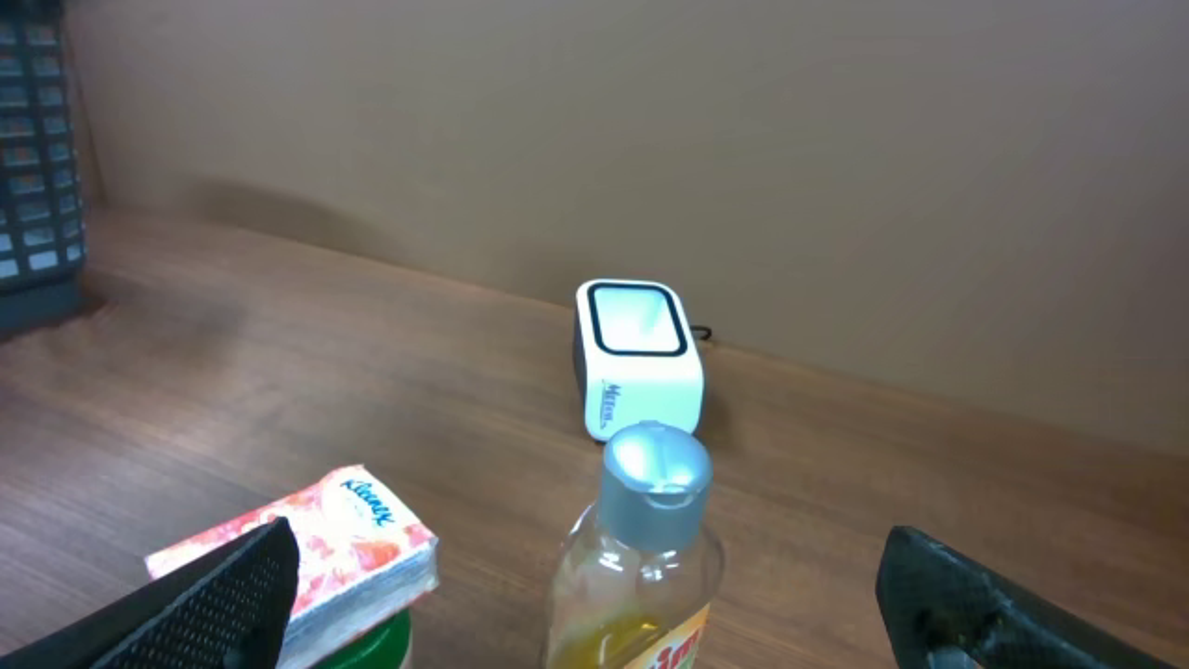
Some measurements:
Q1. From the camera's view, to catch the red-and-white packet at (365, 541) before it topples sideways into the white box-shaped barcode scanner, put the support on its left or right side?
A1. right

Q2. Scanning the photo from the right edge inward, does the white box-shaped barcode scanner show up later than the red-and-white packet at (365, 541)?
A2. no

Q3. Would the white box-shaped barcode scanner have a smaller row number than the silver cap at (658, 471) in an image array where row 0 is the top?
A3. yes

